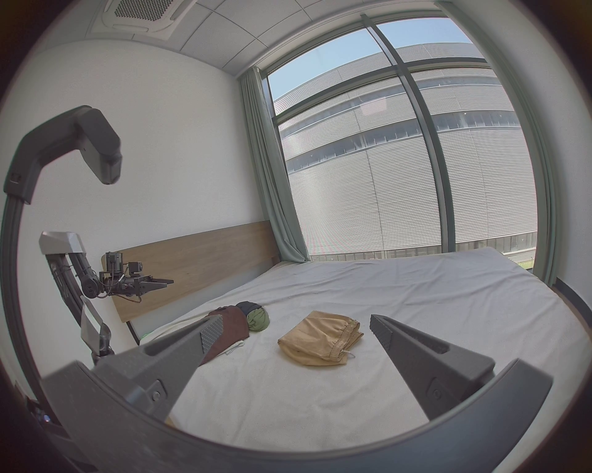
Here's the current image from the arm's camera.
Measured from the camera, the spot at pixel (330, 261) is 146 centimetres away.
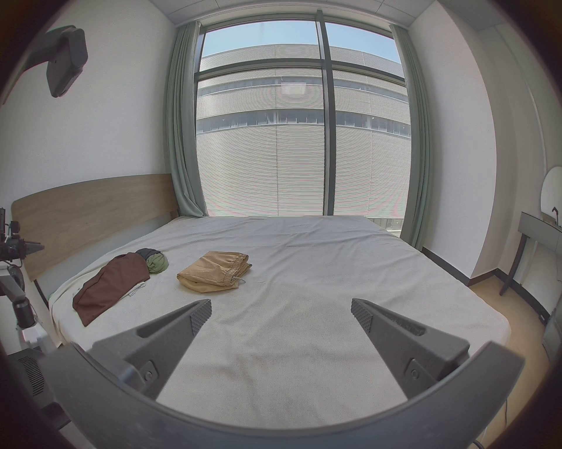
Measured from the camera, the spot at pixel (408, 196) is 130 centimetres away.
